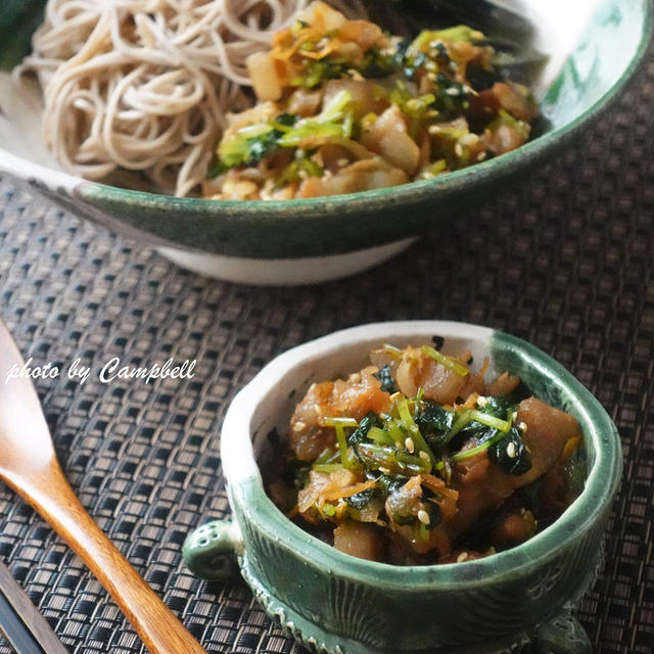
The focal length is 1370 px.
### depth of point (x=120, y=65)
It's 19.0in away.

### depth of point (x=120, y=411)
It's 15.6in away.

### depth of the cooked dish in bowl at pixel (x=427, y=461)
It's 12.5in away.

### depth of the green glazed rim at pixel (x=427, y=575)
It's 11.6in away.

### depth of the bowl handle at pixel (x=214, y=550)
It's 13.3in away.

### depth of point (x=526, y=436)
It's 12.7in away.

